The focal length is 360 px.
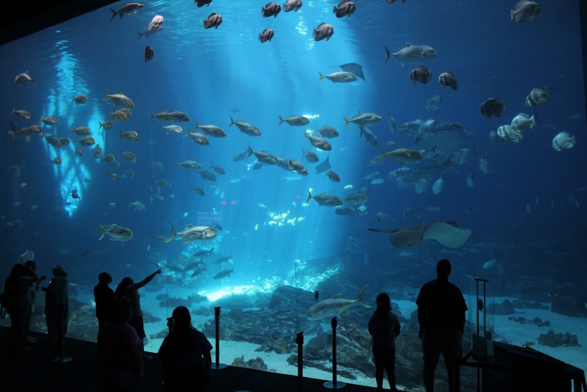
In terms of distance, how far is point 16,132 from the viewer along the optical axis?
13.0 m

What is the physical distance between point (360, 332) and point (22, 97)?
29644 millimetres

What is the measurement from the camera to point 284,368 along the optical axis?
27.0ft

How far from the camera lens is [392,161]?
65.2m

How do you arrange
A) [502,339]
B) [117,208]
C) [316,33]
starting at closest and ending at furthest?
[316,33], [502,339], [117,208]

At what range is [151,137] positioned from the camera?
4019 centimetres

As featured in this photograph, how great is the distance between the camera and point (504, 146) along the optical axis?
2008 inches

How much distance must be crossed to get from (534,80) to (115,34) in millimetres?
35049

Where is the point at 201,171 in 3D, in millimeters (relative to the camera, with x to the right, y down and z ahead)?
(-4224, -1126, 16641)

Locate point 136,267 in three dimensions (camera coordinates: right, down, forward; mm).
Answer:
(-11417, 5207, 26484)

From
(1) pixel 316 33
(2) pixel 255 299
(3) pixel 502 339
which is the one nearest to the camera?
(1) pixel 316 33

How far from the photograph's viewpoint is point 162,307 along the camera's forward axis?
17.2 m

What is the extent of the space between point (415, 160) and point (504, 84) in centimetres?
3282

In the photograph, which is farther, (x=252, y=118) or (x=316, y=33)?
(x=252, y=118)

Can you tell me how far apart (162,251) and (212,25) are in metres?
24.5

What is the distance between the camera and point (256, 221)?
5597 centimetres

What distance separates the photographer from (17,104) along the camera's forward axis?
1096 inches

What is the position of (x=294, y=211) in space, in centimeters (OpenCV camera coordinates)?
(22, 235, 5397)

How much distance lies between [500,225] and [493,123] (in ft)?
137

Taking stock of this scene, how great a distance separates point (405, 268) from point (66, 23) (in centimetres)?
2103

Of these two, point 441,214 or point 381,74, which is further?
point 441,214

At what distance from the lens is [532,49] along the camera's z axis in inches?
983
